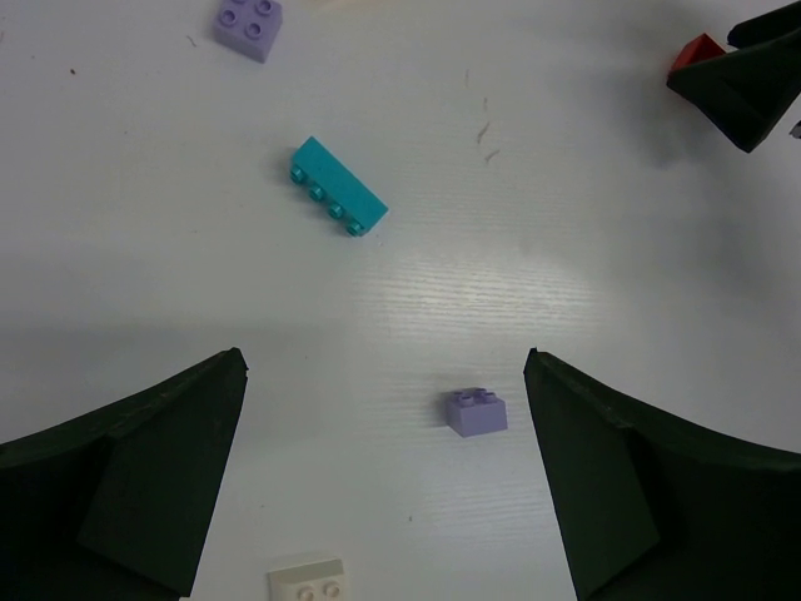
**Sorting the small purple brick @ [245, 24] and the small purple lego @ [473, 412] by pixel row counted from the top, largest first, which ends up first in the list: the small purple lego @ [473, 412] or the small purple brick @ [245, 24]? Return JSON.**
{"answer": "the small purple lego"}

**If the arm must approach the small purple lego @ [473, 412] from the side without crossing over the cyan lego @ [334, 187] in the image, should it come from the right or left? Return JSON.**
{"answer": "right"}

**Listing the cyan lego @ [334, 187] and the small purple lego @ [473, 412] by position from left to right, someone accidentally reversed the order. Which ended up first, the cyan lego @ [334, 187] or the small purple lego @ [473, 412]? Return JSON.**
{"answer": "the small purple lego"}

